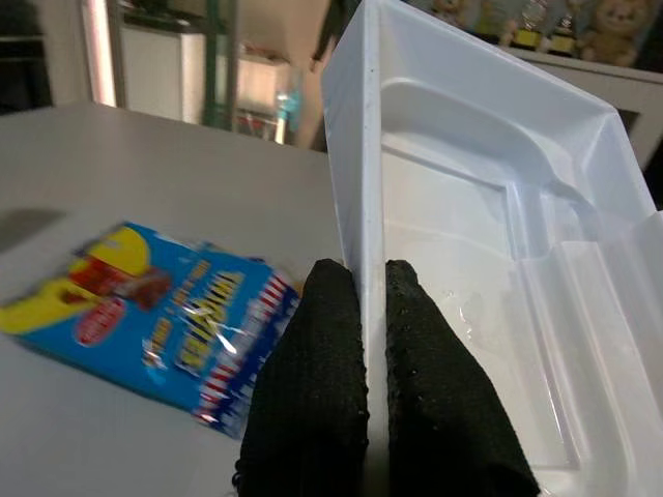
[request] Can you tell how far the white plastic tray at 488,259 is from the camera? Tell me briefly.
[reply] In camera coordinates, the white plastic tray at 488,259 has a depth of 0.15 m.
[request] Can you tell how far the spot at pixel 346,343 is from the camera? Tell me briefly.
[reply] In camera coordinates, the spot at pixel 346,343 has a depth of 0.06 m.
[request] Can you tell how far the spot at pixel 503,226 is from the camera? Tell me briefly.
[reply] In camera coordinates, the spot at pixel 503,226 has a depth of 0.16 m.
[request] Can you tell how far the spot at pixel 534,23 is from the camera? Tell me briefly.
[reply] In camera coordinates, the spot at pixel 534,23 has a depth of 1.12 m.
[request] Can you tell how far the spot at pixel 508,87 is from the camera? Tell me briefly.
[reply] In camera coordinates, the spot at pixel 508,87 has a depth of 0.14 m.
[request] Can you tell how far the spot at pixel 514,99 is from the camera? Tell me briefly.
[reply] In camera coordinates, the spot at pixel 514,99 has a depth of 0.14 m.
